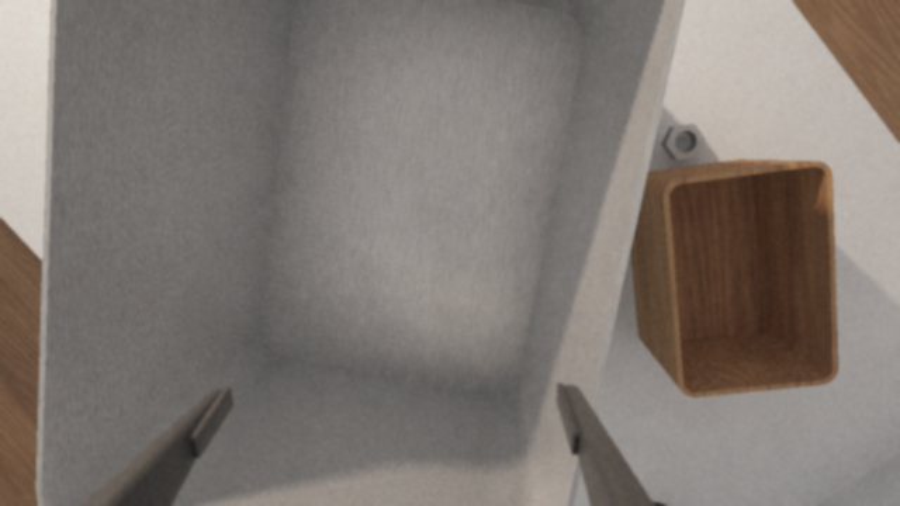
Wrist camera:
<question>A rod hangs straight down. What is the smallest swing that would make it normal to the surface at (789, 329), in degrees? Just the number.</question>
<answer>90</answer>
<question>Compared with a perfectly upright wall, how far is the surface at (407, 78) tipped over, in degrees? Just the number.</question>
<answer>90</answer>
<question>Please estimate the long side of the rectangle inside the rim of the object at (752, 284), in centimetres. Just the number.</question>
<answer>17</answer>
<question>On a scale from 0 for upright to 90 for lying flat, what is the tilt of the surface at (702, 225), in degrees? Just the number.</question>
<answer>90</answer>
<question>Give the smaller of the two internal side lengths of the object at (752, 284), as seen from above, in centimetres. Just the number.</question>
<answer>12</answer>
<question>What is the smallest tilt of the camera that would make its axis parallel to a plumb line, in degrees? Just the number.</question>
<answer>11</answer>
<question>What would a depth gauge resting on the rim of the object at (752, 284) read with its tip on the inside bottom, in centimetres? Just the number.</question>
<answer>12</answer>
